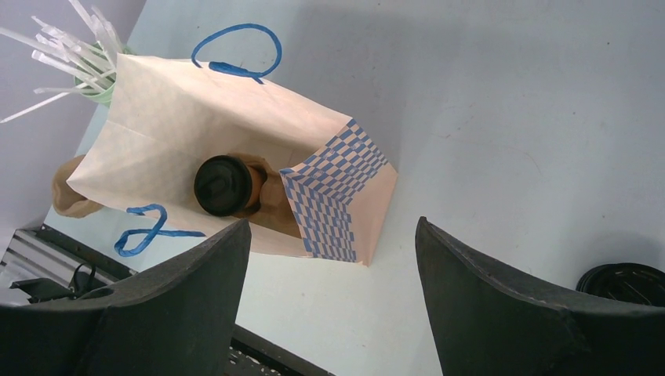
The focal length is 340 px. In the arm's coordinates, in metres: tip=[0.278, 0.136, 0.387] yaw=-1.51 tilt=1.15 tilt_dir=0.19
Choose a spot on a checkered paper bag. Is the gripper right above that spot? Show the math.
Checkered paper bag: pixel (192, 113)
Where the gripper would land: (402, 258)
Gap right in the image ≈ -0.262 m
Gap up in the image ≈ 0.190 m
Image right, in the arm's axes = (cos(yaw), sin(yaw)) = (cos(-1.51), sin(-1.51)) = (0.061, -0.998)
Image up, in the arm's axes = (-sin(yaw), cos(yaw)) = (0.998, 0.061)
Move = gap right × image right + gap up × image up = -0.262 × (0.061, -0.998) + 0.190 × (0.998, 0.061) = (0.174, 0.273) m
Goal = tip + move = (0.278, 0.136) + (0.174, 0.273) = (0.452, 0.409) m
Length of the move = √(0.174² + 0.273²) = 0.324 m
Lined up (within 0.02 m)? 0.324 ≥ 0.02, so no
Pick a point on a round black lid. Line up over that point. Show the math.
Round black lid: pixel (223, 180)
Where the gripper would land: (402, 258)
Gap right in the image ≈ -0.234 m
Gap up in the image ≈ 0.105 m
Image right, in the arm's axes = (cos(yaw), sin(yaw)) = (cos(-1.51), sin(-1.51)) = (0.061, -0.998)
Image up, in the arm's axes = (-sin(yaw), cos(yaw)) = (0.998, 0.061)
Move = gap right × image right + gap up × image up = -0.234 × (0.061, -0.998) + 0.105 × (0.998, 0.061) = (0.091, 0.240) m
Goal = tip + move = (0.278, 0.136) + (0.091, 0.240) = (0.369, 0.376) m
Length of the move = √(0.091² + 0.240²) = 0.257 m
Lined up to begin with (within 0.02 m)? 0.257 ≥ 0.02, so no
